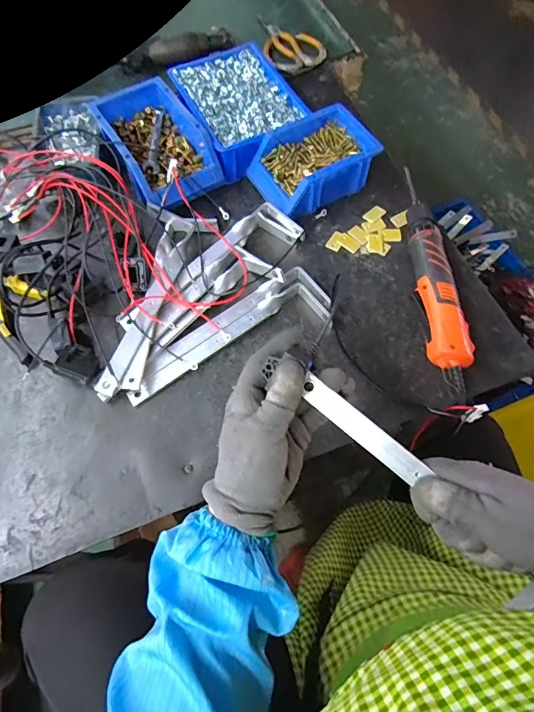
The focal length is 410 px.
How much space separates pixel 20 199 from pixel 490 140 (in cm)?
185.6

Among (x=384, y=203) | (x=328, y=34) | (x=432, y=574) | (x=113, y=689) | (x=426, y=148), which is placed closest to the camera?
(x=113, y=689)

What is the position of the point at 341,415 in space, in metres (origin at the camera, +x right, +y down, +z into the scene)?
(0.061, 0.049, 0.340)

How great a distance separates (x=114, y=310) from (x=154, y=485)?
23.3 centimetres

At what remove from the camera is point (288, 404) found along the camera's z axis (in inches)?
12.44

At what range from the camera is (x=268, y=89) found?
2.008 ft

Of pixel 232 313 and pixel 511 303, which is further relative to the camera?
pixel 511 303

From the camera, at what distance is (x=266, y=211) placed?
0.555m

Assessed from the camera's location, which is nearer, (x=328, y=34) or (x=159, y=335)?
(x=159, y=335)

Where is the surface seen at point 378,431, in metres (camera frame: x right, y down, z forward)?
(0.091, 0.061, 0.336)

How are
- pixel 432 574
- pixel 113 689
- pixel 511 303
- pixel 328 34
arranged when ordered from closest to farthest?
1. pixel 113 689
2. pixel 432 574
3. pixel 328 34
4. pixel 511 303

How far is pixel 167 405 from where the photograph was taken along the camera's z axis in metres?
0.470

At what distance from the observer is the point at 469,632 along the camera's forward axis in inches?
9.62

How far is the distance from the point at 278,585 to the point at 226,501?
6.8 cm

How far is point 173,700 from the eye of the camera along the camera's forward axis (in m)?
0.272

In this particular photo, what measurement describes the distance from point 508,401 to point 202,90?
99.5 cm

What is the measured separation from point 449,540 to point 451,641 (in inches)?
3.41

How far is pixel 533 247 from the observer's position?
1548 mm

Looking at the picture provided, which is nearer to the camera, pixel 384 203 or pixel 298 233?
pixel 298 233

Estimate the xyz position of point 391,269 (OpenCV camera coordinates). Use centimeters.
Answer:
(16.4, -11.4, 54.6)

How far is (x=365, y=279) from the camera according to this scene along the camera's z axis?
1.761 feet

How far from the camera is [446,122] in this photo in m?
1.794
